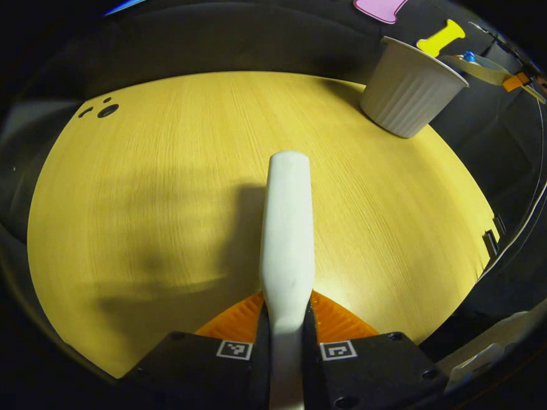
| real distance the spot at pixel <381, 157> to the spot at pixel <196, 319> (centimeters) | 37.0 |
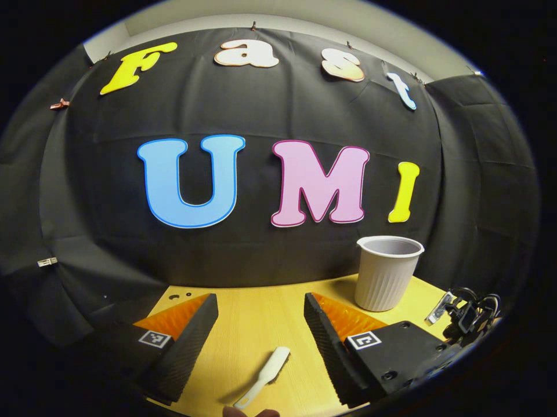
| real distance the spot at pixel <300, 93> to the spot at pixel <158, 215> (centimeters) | 65.7 |
